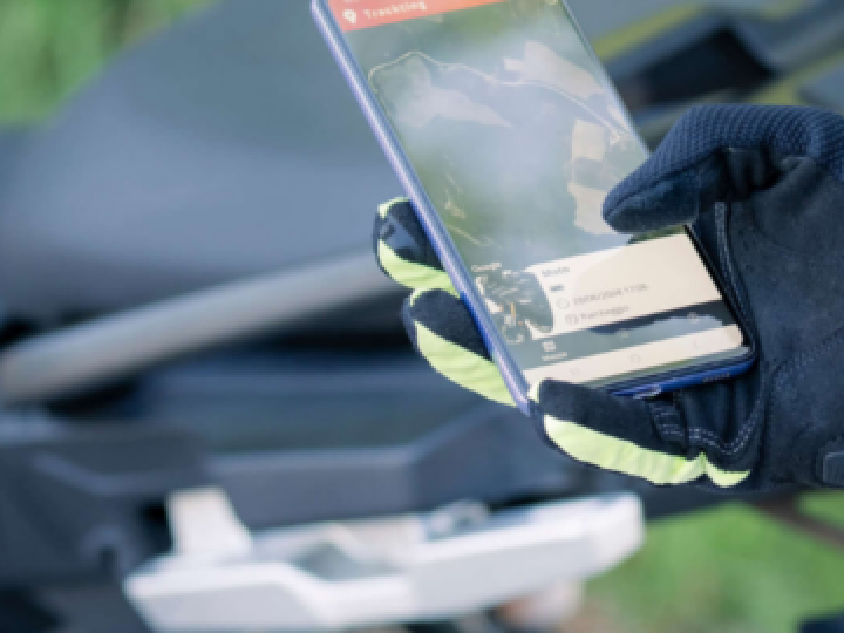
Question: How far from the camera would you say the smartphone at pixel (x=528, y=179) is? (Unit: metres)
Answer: 1.109 m

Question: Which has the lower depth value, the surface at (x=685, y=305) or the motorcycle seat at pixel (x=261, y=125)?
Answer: The surface at (x=685, y=305)

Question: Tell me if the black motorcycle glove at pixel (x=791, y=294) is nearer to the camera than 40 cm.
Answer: No

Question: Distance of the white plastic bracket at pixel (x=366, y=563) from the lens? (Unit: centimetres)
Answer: 123.5 cm

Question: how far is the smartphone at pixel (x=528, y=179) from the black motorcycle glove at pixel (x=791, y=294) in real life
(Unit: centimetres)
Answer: 10.0 cm

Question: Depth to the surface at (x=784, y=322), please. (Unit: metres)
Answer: 1.094 m

